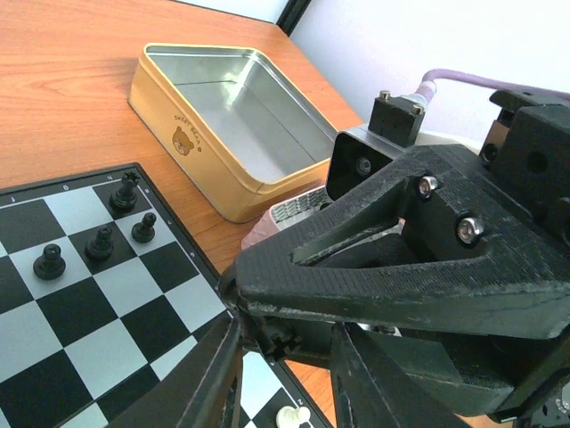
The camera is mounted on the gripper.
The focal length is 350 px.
(1) How far does the camera sit from the point at (318, 334)?
[a] 0.069m
[b] 0.100m
[c] 0.144m
Solution: b
(2) At what distance from the camera does the point at (179, 251) appear?
[a] 0.486m
[b] 0.256m
Solution: b
(3) depth check: the point at (201, 259) beyond the point at (166, 133)?
[a] Yes
[b] No
Solution: b
(4) which one closer to camera, the point at (145, 71) or the point at (264, 350)?
[a] the point at (264, 350)
[b] the point at (145, 71)
Solution: a
(5) the depth at the point at (272, 257)?
[a] 0.094m
[b] 0.139m
Solution: a
(6) how far away is the point at (201, 259) from the point at (272, 257)
[a] 0.180m
[b] 0.105m
Solution: a
